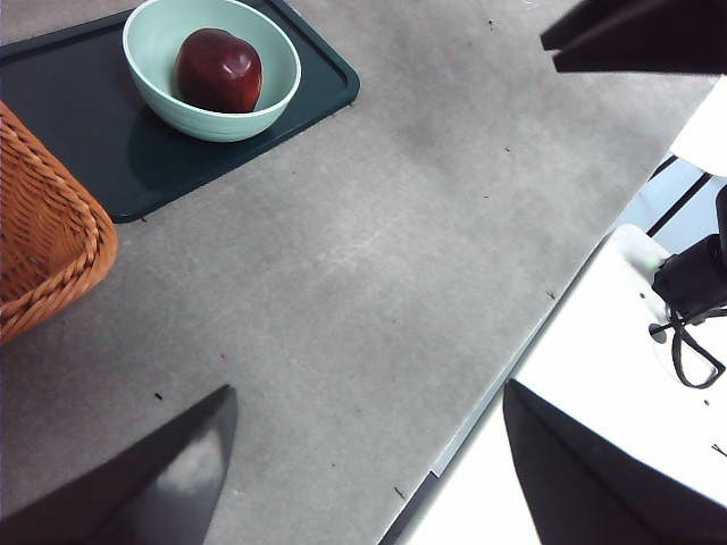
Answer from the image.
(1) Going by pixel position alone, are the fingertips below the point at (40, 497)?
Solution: No
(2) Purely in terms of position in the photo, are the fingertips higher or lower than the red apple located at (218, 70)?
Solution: Lower
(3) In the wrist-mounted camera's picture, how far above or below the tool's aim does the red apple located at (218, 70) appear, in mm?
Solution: Up: 77 millimetres
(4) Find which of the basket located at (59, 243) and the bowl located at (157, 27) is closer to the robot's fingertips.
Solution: The basket
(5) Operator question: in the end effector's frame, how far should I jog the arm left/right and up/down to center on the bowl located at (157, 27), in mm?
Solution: Left: 157 millimetres / up: 106 millimetres
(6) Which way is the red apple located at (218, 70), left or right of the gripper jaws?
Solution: Left
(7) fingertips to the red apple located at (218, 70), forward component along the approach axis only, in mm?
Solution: About 285 millimetres
